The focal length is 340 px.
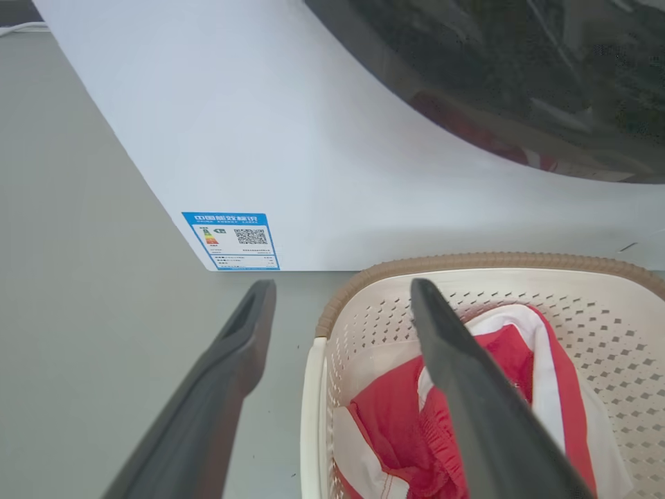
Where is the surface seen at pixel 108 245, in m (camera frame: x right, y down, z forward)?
(-0.269, -0.005, 0.410)

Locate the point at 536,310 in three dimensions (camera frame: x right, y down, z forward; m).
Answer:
(0.179, 0.053, 0.288)

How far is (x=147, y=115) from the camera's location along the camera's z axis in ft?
0.627

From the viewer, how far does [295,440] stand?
307mm

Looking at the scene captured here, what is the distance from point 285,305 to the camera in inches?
14.45

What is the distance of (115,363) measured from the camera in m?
0.346

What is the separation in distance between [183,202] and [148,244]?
0.588 ft

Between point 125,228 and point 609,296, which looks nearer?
point 609,296

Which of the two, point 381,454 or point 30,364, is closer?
point 381,454

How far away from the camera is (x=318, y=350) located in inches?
8.35

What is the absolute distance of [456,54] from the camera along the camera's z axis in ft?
0.432

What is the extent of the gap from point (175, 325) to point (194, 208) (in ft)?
0.509

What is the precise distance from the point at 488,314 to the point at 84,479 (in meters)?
0.382

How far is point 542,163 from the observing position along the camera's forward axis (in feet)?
0.577

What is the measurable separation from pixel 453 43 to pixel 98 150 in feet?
1.682

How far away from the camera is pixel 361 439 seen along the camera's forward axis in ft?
0.870

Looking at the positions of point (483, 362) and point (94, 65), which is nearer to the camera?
point (483, 362)
